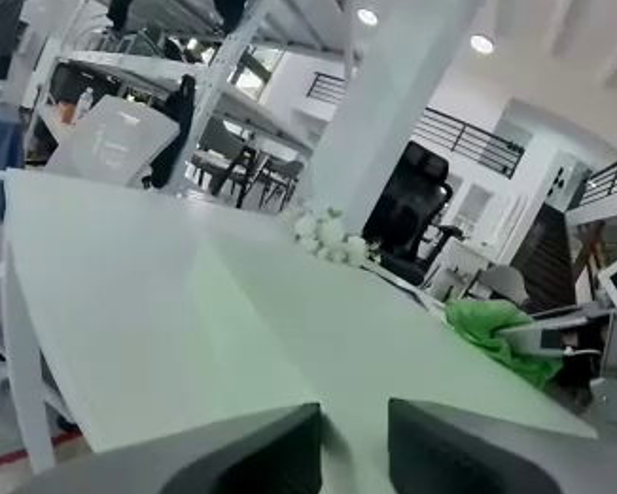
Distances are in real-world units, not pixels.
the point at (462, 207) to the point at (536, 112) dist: 2.80 m
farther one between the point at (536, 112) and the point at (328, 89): the point at (328, 89)
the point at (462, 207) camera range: 5.62 m
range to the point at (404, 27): 0.84 m
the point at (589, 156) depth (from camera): 4.32 m
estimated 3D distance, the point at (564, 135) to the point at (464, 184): 2.60 m
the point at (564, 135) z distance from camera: 4.52 m
